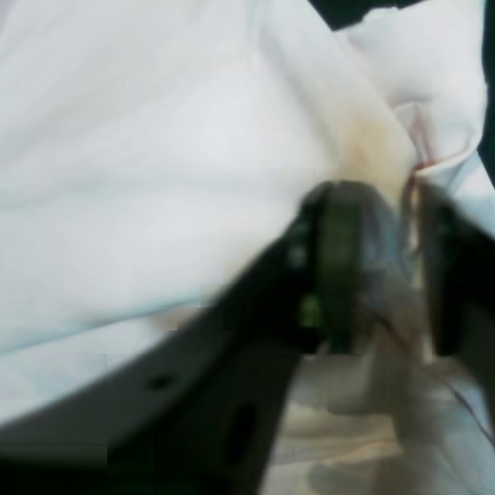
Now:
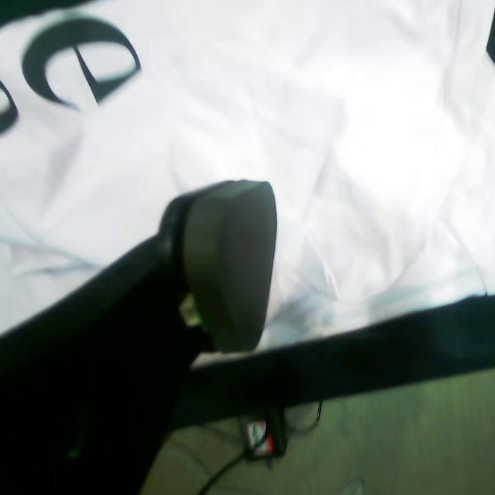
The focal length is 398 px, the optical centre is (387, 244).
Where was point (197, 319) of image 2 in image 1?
on the gripper
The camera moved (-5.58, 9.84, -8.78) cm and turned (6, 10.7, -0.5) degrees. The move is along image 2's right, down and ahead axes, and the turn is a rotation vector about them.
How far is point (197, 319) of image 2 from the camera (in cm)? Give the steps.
Match in image 1: it moves with the camera, so can't triangulate
Depth by eye ≈ 7.9 cm
